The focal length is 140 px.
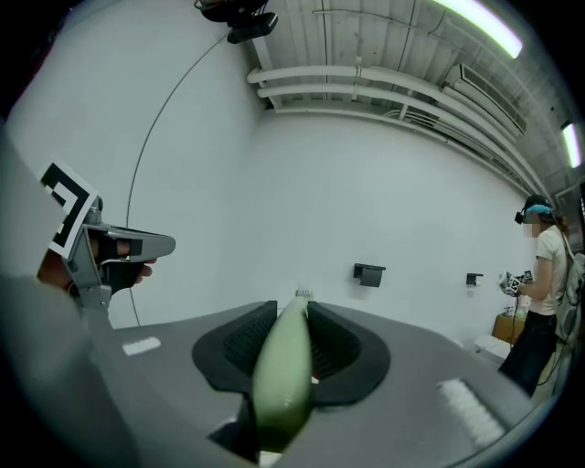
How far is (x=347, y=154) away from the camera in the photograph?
3.394 feet

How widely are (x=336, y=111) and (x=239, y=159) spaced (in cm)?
109.5

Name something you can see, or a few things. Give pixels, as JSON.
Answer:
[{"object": "green handle", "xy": [282, 372]}, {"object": "person", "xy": [547, 284]}]

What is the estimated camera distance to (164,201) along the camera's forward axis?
546mm

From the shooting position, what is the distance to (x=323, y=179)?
1018mm

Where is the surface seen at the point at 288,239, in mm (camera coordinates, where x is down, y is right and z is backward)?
(42, -25, -959)

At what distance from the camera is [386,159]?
97.3cm

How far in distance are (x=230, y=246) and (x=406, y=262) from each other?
1.30 meters

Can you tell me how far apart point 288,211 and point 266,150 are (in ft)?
2.24

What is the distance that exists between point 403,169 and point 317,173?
29.99 inches

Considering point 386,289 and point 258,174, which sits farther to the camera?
point 258,174

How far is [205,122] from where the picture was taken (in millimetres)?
663

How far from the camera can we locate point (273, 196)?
105.3 centimetres

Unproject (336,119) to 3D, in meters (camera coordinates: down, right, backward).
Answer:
(-1.184, 0.462, -1.146)

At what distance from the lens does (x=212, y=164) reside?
2.723ft

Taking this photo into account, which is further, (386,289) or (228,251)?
(228,251)

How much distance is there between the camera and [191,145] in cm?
62.5

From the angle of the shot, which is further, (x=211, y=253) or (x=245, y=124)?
(x=245, y=124)
